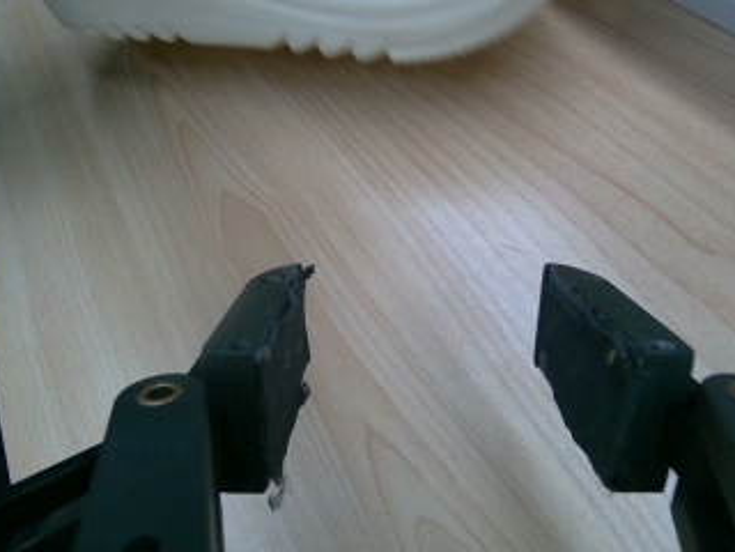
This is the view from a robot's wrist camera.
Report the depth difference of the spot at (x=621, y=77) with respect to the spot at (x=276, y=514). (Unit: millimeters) It's 39mm farther away.
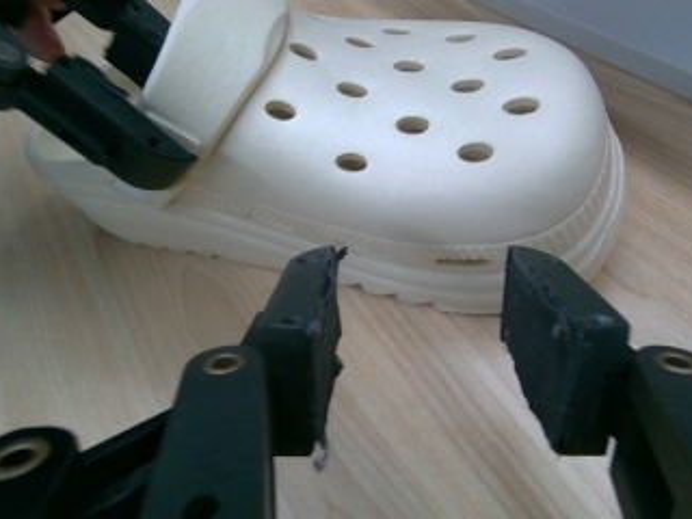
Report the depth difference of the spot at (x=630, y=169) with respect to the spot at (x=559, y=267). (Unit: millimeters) It's 91mm farther away.
